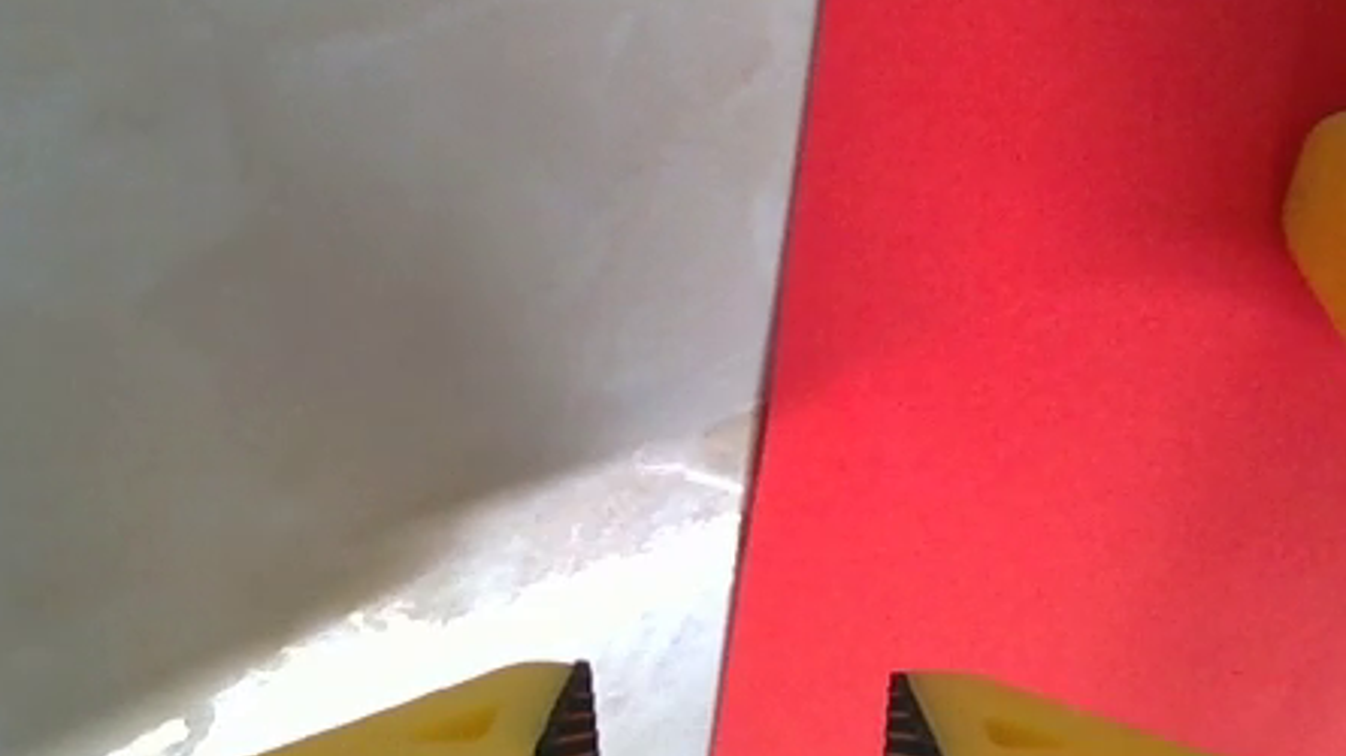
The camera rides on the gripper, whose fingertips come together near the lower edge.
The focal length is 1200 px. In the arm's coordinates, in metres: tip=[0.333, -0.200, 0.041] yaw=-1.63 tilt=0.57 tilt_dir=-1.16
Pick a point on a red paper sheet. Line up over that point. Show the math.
Red paper sheet: at (1078, 461)
Where the gripper would land: (605, 588)
Error right in the image ≈ 0.059 m
Error up in the image ≈ 0.003 m
Image right, in the arm's axes = (cos(yaw), sin(yaw)) = (cos(-1.63), sin(-1.63)) = (-0.059, -0.998)
Image up, in the arm's axes = (-sin(yaw), cos(yaw)) = (0.998, -0.059)
Move = error right × image right + error up × image up = 0.059 × (-0.059, -0.998) + 0.003 × (0.998, -0.059) = (0.000, -0.059) m
Goal = tip + move = (0.333, -0.200) + (0.000, -0.059) = (0.333, -0.259) m
Length of the move = √(0.000² + (-0.059)²) = 0.059 m
Already lined up (within 0.02 m)? 0.059 ≥ 0.02, so no
